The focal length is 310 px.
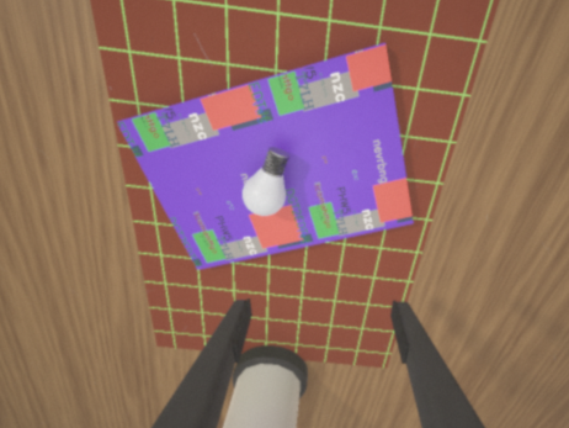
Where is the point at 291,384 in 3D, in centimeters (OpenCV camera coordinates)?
(1.1, 18.9, 34.4)

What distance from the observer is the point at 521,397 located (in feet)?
1.17

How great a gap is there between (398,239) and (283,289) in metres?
0.13

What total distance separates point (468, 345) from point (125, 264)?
15.22 inches

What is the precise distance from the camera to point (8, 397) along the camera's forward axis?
18.84 inches

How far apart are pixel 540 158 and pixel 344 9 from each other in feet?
0.64

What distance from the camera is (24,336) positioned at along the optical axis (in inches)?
16.34

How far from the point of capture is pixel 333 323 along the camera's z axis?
0.34 meters

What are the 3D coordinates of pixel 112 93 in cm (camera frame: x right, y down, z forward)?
(-12.9, -9.3, 26.8)

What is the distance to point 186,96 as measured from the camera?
26.0cm

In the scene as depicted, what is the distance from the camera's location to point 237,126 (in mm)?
250

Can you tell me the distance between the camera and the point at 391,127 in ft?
0.76

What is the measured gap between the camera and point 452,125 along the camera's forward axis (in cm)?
23.4
